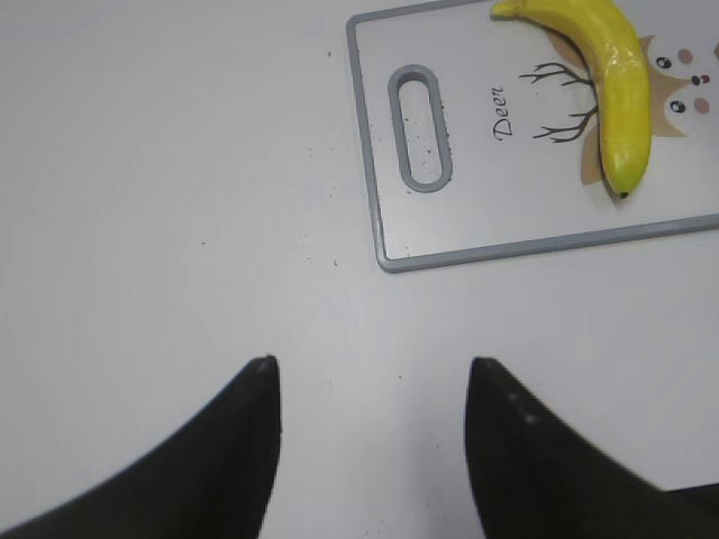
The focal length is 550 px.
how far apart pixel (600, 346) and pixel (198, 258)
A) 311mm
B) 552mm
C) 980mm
A) 311mm
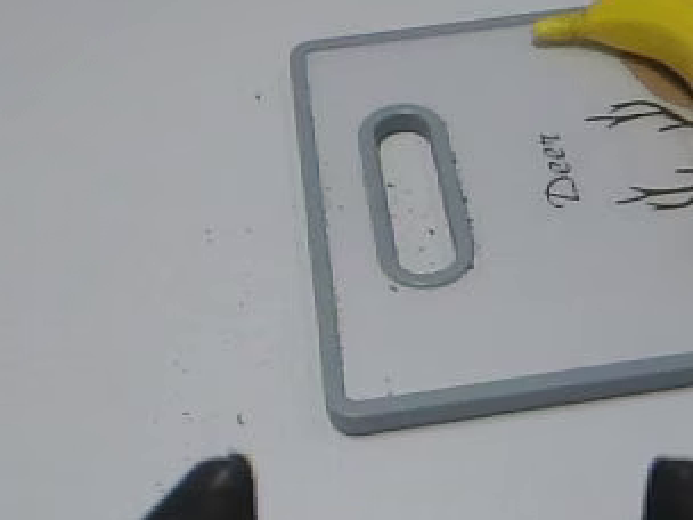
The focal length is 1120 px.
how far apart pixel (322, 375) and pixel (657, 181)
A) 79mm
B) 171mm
B) 171mm
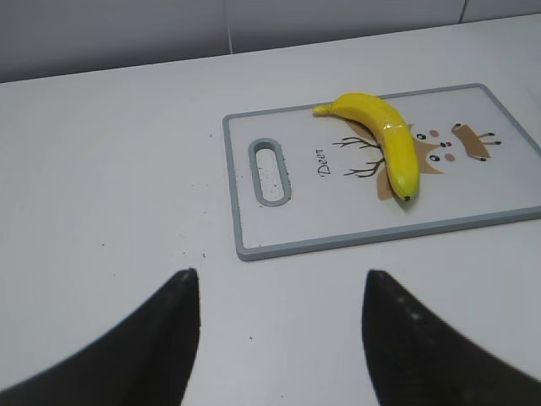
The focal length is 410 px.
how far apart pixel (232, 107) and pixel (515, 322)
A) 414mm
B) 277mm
A) 414mm
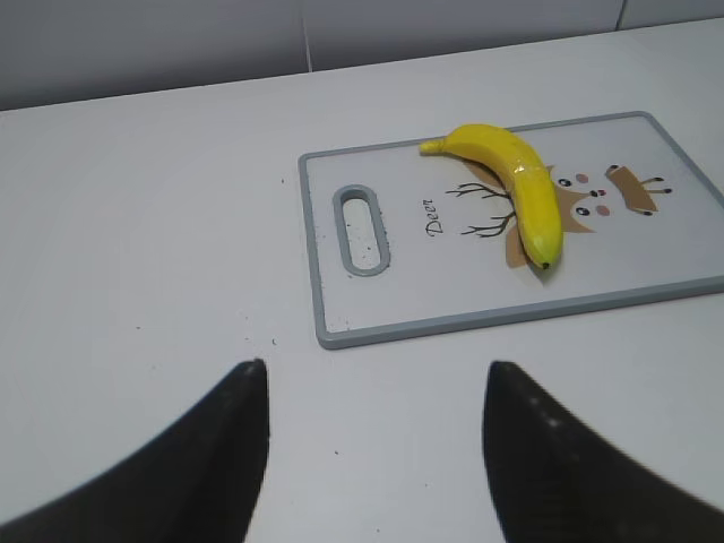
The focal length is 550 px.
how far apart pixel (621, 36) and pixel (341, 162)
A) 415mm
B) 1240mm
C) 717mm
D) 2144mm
A) 415mm
